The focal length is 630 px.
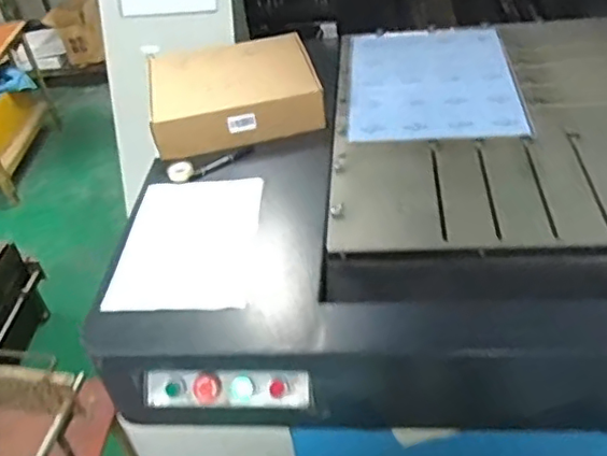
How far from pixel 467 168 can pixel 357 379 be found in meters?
0.411

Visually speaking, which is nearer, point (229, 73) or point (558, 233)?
point (558, 233)

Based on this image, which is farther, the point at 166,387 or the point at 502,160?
the point at 502,160

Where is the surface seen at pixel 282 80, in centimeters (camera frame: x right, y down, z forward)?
(-4.0, -27.9, 118.9)

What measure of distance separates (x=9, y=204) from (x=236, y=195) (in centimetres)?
171.0

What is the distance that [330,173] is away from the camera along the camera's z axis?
3.549 feet

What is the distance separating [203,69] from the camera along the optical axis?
1.236 meters

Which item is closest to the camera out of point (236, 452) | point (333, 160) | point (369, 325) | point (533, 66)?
point (369, 325)

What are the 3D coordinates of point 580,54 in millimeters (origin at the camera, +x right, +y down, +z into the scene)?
(563, -353, 1280)

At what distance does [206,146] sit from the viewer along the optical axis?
117.4 centimetres

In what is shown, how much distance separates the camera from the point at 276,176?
110.9 cm

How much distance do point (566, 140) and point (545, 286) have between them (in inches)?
12.92

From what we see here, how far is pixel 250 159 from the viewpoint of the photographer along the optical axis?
1.178m

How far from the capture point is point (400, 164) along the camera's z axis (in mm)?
1088

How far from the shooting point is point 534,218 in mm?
943

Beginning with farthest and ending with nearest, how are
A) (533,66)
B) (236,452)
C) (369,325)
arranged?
(533,66) > (236,452) > (369,325)

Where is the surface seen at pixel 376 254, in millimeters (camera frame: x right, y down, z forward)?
(108, 39, 933)

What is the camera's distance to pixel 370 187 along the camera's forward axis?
1037mm

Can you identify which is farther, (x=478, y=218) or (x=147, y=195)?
(x=147, y=195)

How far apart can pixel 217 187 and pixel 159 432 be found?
1.350 feet

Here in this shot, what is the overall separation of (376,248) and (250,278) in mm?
191

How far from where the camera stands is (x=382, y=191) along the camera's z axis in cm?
102.8

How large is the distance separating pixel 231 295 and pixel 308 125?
43.3 cm
